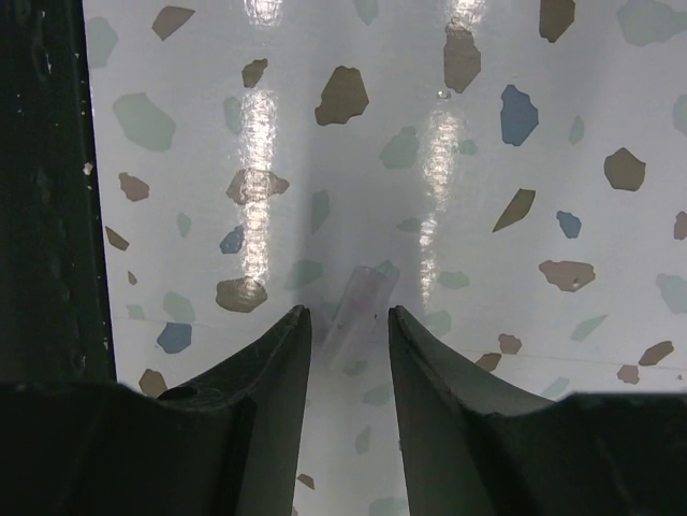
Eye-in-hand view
**Which sits closer to the camera, the spot at pixel (224, 211) or the spot at pixel (268, 490), in this frame?**
the spot at pixel (268, 490)

**Which sits closer to the camera, the spot at pixel (137, 168) or the spot at pixel (82, 359), in this frame?**
the spot at pixel (137, 168)

**Which sits closer to the camera, the spot at pixel (223, 37) or the spot at pixel (619, 362), in this frame?**
the spot at pixel (223, 37)

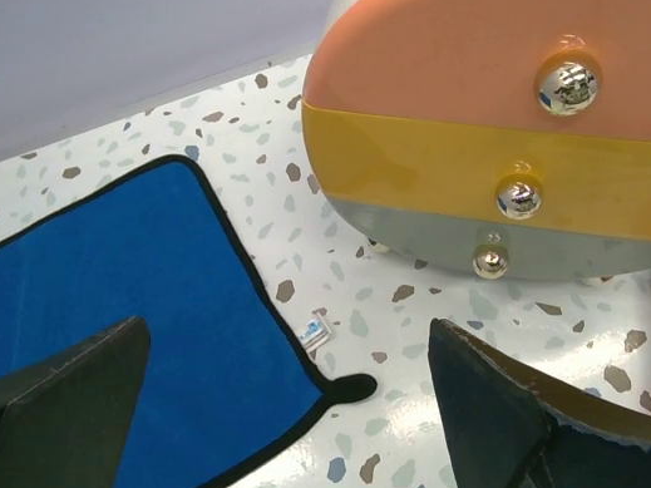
**Which sits closer to the camera, the spot at pixel (218, 171) or the spot at pixel (314, 21), in this frame?**
the spot at pixel (218, 171)

**Which sits closer to the camera, the spot at pixel (54, 348) or the spot at pixel (374, 37), in this frame?**
the spot at pixel (374, 37)

